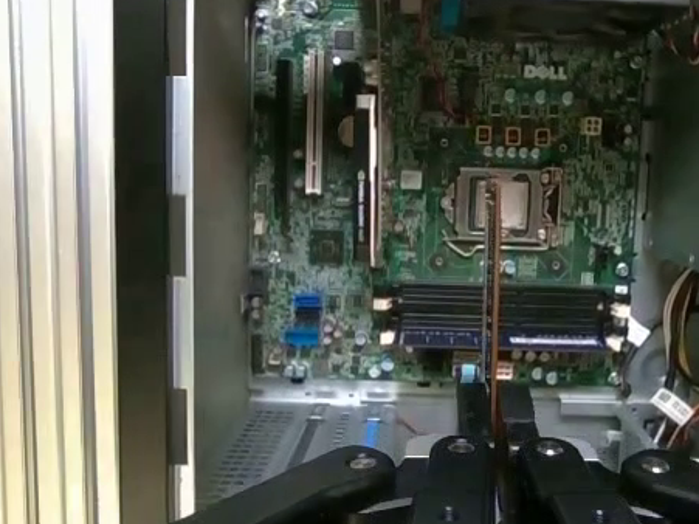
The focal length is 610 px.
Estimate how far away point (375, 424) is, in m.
0.382
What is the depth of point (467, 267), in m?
0.393
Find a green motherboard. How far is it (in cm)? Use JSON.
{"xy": [540, 118], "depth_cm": 38.5}
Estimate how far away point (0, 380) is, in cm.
41.5
